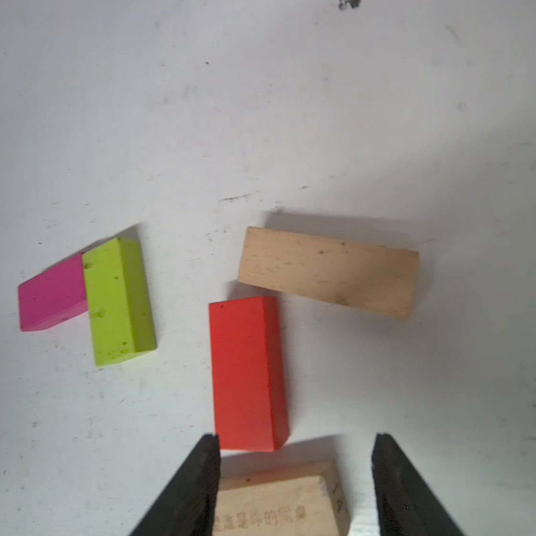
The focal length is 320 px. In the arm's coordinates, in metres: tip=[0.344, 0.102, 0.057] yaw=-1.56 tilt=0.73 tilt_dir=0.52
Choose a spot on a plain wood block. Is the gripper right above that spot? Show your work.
Plain wood block: pixel (327, 273)
Where the gripper would land: (339, 413)
Offset right in the image ≈ 0.001 m
Offset up in the image ≈ 0.054 m
Image right, in the arm's axes = (cos(yaw), sin(yaw)) = (cos(-1.56), sin(-1.56)) = (0.011, -1.000)
Image up, in the arm's axes = (-sin(yaw), cos(yaw)) = (1.000, 0.011)
Move = offset right × image right + offset up × image up = 0.001 × (0.011, -1.000) + 0.054 × (1.000, 0.011) = (0.054, 0.000) m
Target = tip + move = (0.344, 0.102) + (0.054, 0.000) = (0.398, 0.102) m
Length of the move = √(0.054² + 0.000²) = 0.054 m
Lined up (within 0.02 m)? 0.054 ≥ 0.02, so no
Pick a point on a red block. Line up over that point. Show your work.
Red block: pixel (246, 375)
Where the gripper would land: (339, 413)
Offset right in the image ≈ -0.037 m
Offset up in the image ≈ 0.014 m
Image right, in the arm's axes = (cos(yaw), sin(yaw)) = (cos(-1.56), sin(-1.56)) = (0.011, -1.000)
Image up, in the arm's axes = (-sin(yaw), cos(yaw)) = (1.000, 0.011)
Move = offset right × image right + offset up × image up = -0.037 × (0.011, -1.000) + 0.014 × (1.000, 0.011) = (0.014, 0.037) m
Target = tip + move = (0.344, 0.102) + (0.014, 0.037) = (0.358, 0.139) m
Length of the move = √(0.014² + 0.037²) = 0.040 m
Lined up before moving (within 0.02 m)? 0.040 ≥ 0.02, so no
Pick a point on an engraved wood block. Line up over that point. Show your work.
Engraved wood block: pixel (279, 512)
Where the gripper would land: (339, 413)
Offset right in the image ≈ -0.020 m
Offset up in the image ≈ -0.035 m
Image right, in the arm's axes = (cos(yaw), sin(yaw)) = (cos(-1.56), sin(-1.56)) = (0.011, -1.000)
Image up, in the arm's axes = (-sin(yaw), cos(yaw)) = (1.000, 0.011)
Move = offset right × image right + offset up × image up = -0.020 × (0.011, -1.000) + (-0.035) × (1.000, 0.011) = (-0.035, 0.020) m
Target = tip + move = (0.344, 0.102) + (-0.035, 0.020) = (0.309, 0.122) m
Length of the move = √((-0.035)² + 0.020²) = 0.040 m
Lined up before moving (within 0.02 m)? 0.040 ≥ 0.02, so no
